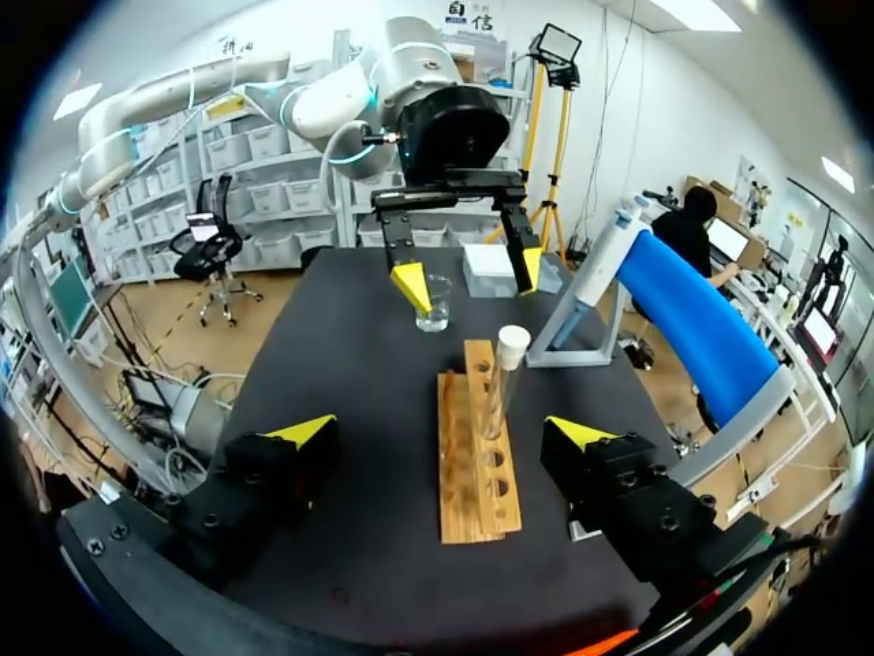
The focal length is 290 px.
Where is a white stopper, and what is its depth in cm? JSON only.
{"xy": [514, 340], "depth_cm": 19.0}
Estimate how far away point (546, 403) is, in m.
0.397
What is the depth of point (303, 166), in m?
1.816
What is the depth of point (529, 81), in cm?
126.3
